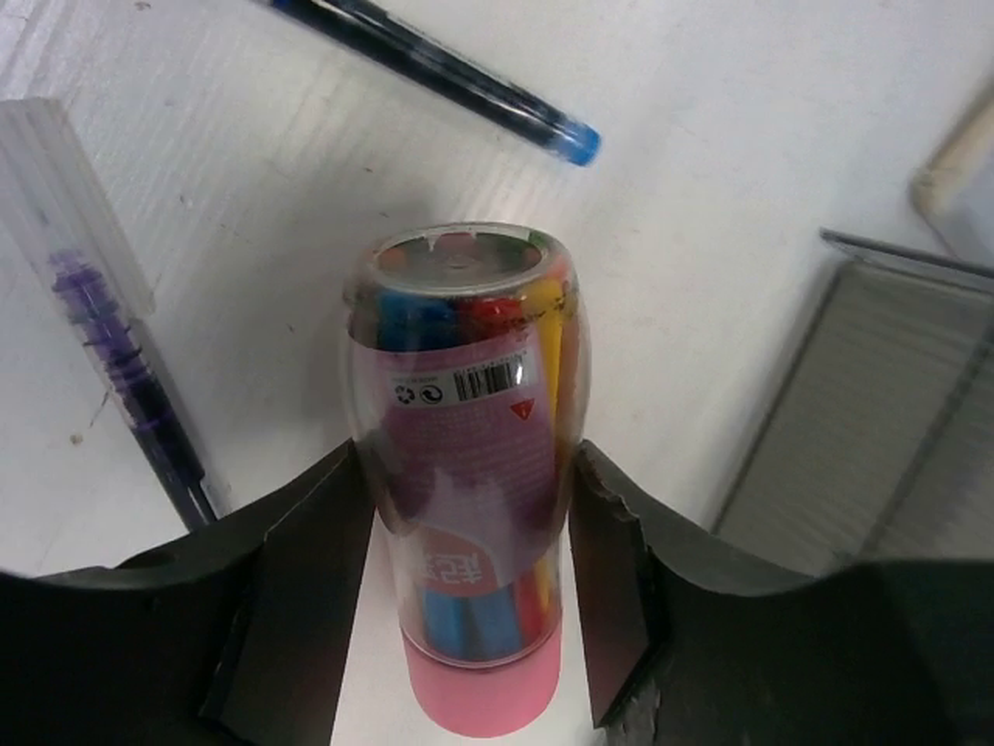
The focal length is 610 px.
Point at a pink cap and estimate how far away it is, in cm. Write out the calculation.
Pixel: (488, 703)
Opposite edges: (413, 691), (559, 678)
Span in the image = sqrt((559 - 413)^2 + (691 - 678)^2) = 147 px
True span ≈ 3.7 cm
Depth = focal length * true span / span in the image = 610 * 3.7 / 147 = 15.4 cm
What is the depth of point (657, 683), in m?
0.060
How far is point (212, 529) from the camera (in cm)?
8.9
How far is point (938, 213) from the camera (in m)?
0.224
